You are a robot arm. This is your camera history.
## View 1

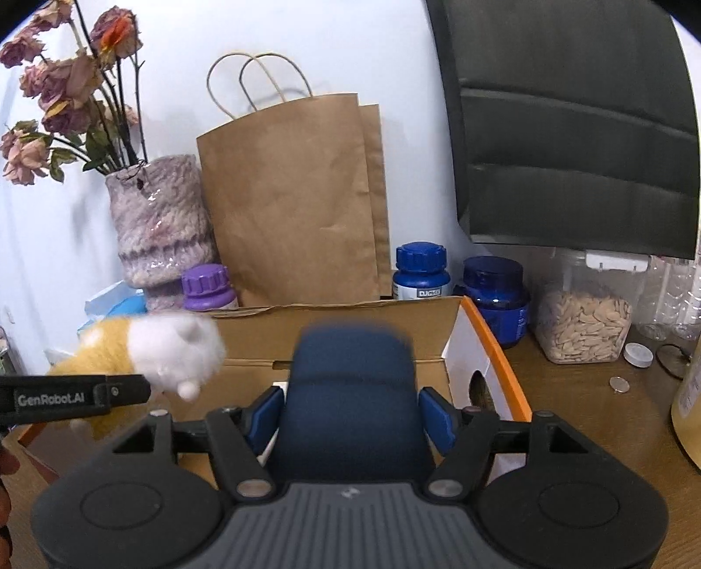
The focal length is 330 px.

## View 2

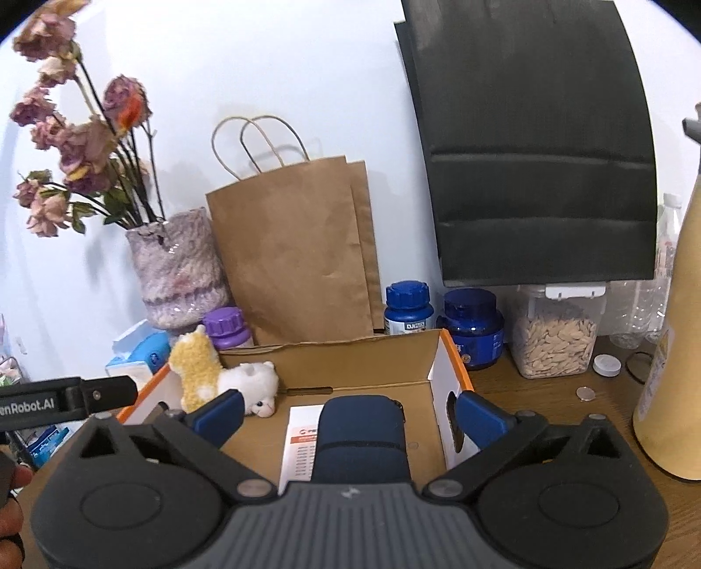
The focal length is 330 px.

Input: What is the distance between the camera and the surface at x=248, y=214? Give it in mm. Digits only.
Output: 368
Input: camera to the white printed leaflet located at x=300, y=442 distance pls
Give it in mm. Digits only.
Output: 269
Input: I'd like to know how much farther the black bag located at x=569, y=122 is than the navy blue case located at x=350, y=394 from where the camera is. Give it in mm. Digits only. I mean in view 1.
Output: 58
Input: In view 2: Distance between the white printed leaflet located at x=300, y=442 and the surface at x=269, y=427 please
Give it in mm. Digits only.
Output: 75
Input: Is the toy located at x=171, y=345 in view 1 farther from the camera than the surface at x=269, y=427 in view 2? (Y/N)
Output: N
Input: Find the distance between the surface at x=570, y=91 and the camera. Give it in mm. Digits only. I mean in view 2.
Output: 199
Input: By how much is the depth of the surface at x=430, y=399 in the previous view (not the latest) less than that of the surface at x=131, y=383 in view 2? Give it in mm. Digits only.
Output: 41
